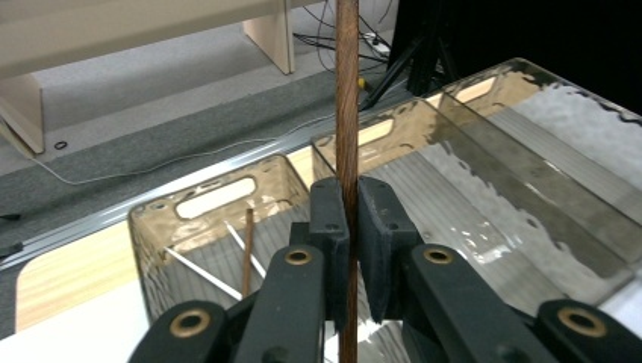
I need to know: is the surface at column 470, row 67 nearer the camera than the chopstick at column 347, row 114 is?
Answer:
no
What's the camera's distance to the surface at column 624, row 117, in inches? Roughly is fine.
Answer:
15 inches
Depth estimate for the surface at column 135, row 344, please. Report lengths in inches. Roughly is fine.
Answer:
11 inches
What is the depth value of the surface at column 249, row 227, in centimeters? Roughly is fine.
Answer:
35 centimeters
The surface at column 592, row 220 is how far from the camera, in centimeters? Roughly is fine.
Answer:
31 centimeters
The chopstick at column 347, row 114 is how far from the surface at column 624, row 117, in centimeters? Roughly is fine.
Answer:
45 centimeters
